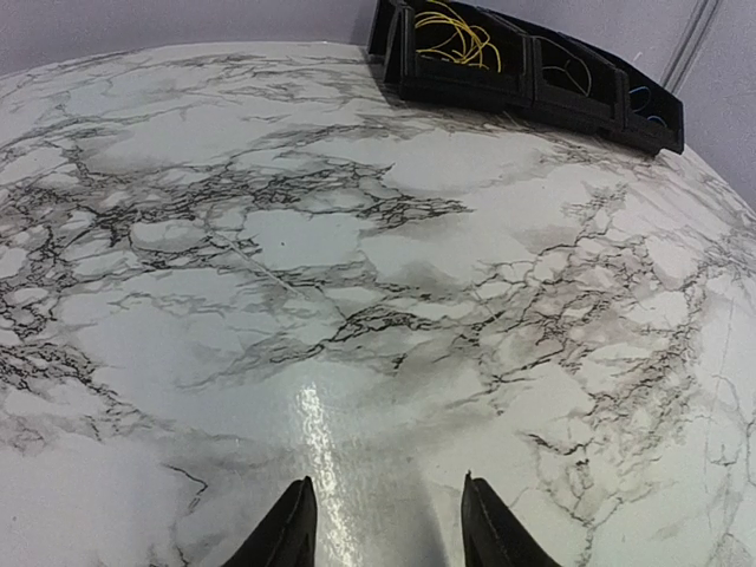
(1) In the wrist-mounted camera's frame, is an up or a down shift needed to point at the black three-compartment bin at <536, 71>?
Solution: up
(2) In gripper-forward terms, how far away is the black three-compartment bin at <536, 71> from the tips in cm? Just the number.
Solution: 28.9
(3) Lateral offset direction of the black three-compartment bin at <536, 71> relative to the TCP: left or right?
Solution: right
